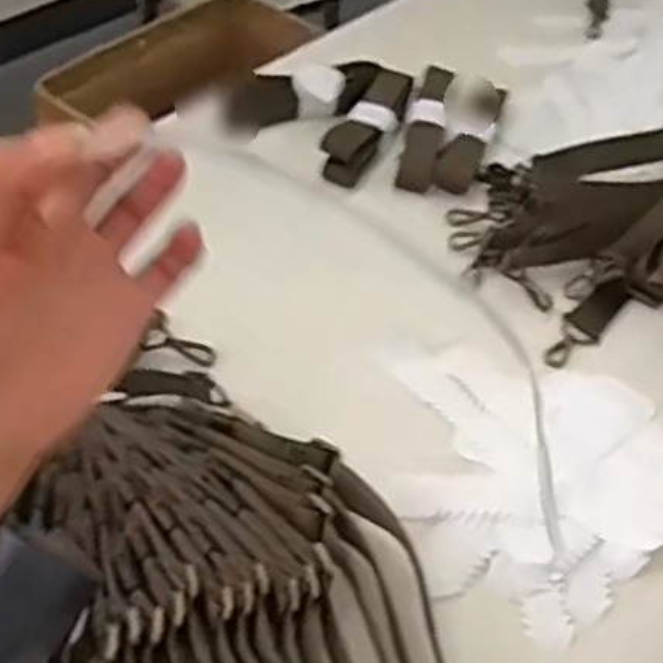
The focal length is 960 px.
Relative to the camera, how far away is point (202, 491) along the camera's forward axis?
2.248 feet

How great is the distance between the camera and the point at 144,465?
69.7cm

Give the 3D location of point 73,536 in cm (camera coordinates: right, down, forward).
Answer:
(-17.3, 13.8, 64.9)

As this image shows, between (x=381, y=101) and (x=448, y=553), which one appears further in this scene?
(x=381, y=101)

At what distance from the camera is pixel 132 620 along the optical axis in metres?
0.60

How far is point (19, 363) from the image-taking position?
1.049 feet

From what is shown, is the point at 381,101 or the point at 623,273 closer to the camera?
the point at 623,273

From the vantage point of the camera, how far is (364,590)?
25.27 inches

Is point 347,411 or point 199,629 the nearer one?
point 199,629

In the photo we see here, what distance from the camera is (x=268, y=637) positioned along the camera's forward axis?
608mm

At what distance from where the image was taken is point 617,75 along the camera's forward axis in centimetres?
119.8

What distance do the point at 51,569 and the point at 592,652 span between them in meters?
0.46

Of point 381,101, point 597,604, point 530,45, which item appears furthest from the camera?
point 530,45

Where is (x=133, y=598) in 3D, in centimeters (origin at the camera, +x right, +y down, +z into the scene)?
(-12.7, 17.2, 61.7)

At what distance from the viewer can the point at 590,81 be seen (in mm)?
1193

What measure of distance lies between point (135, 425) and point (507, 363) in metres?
0.32

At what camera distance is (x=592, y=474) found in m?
0.74

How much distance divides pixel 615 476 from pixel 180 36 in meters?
1.04

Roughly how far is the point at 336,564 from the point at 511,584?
13.3cm

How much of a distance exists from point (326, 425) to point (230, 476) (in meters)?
0.14

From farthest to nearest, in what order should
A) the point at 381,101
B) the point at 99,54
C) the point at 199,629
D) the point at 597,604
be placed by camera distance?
1. the point at 99,54
2. the point at 381,101
3. the point at 597,604
4. the point at 199,629

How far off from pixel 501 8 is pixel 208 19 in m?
0.47

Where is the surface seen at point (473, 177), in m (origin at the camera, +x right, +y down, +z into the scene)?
(0.148, -0.160, 1.012)
